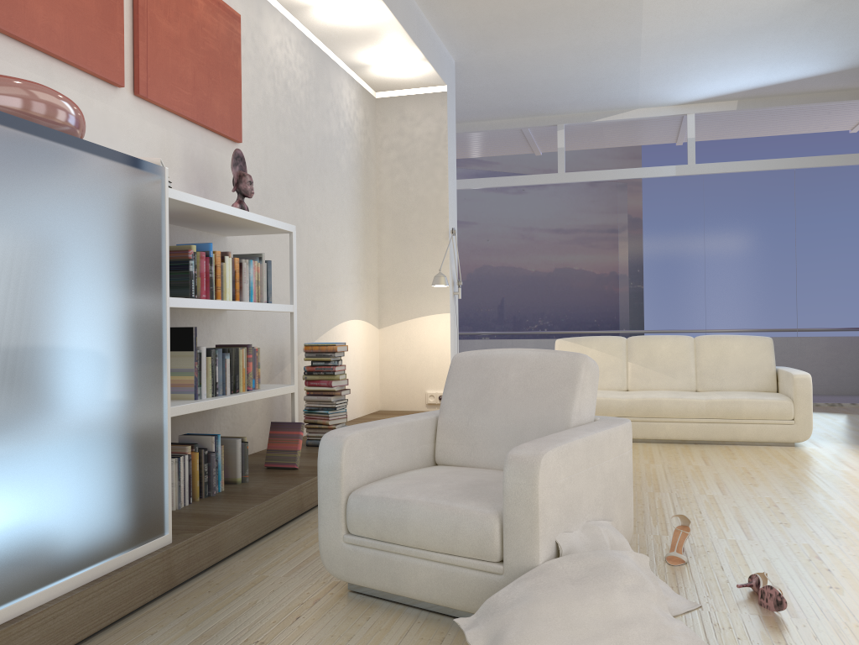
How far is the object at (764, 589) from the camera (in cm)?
255.3
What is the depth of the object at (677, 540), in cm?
305.2
